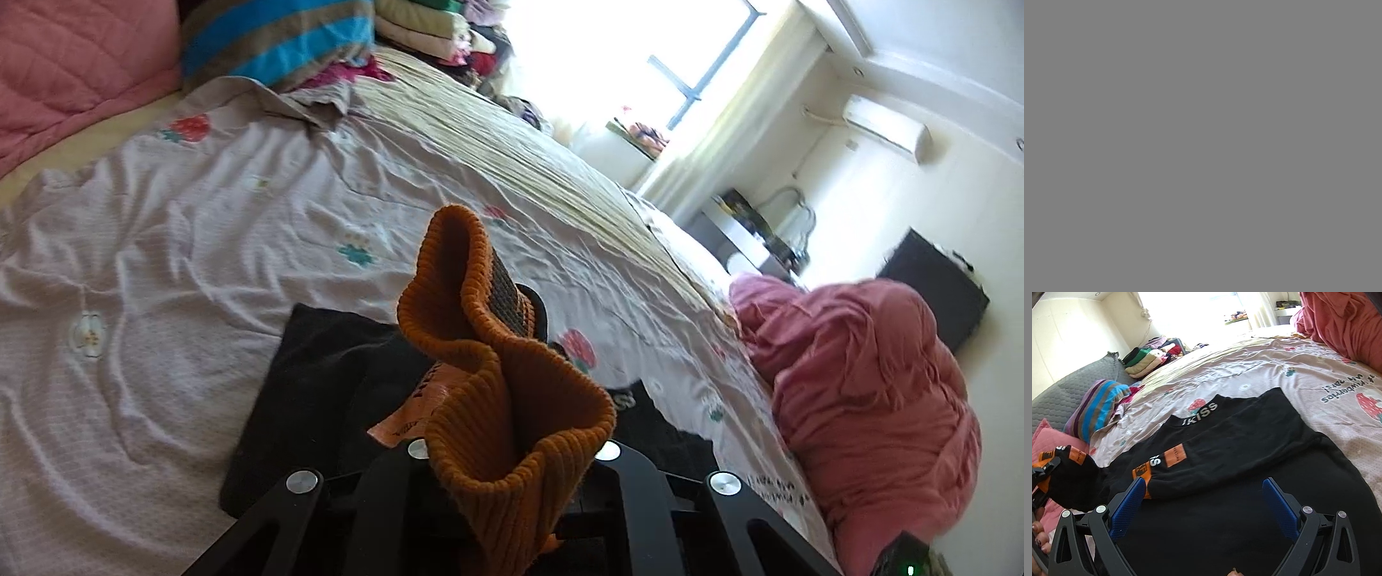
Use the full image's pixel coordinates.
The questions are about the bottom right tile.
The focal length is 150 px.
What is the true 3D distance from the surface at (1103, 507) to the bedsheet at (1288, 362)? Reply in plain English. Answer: Looks like 0.543 metres.
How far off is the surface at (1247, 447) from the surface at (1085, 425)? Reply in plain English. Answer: Somewhere around 0.832 metres.
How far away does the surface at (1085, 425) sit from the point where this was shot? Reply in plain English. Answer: Somewhere near 0.596 metres.
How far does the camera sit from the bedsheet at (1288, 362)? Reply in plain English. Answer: That's 0.384 metres.
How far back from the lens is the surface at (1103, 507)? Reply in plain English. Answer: Maybe 0.061 metres.
